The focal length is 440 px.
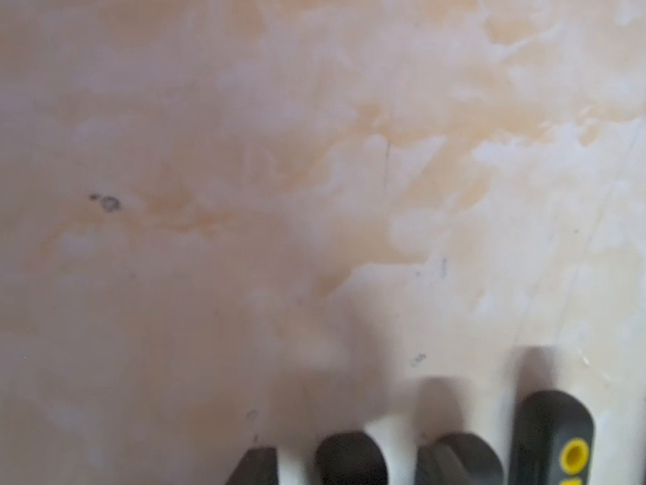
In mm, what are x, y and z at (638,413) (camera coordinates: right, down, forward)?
(96, 48, 131)

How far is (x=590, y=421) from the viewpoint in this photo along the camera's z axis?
108 millimetres

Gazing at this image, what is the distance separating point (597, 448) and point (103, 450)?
132 millimetres

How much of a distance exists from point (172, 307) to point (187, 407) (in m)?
0.021

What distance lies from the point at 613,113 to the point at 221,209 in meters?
0.108

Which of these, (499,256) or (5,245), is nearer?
(5,245)

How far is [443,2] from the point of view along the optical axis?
10.1cm

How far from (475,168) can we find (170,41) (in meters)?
0.075

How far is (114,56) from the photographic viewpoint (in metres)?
0.086

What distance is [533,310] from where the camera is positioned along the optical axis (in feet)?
0.383

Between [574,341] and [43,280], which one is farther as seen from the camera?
[574,341]

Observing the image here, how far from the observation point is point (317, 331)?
0.103 metres

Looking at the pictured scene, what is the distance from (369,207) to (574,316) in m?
0.068

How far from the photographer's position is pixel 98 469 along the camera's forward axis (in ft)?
0.311

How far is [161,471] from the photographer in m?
0.098

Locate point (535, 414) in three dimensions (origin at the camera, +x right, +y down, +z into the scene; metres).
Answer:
(0.054, 0.041, 0.111)

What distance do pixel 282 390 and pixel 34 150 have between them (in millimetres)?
68

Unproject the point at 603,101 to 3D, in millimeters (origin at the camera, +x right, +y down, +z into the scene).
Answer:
(77, -36, 115)

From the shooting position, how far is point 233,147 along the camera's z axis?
9.3 cm

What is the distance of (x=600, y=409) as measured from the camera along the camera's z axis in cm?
12.7

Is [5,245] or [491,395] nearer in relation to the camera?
[5,245]
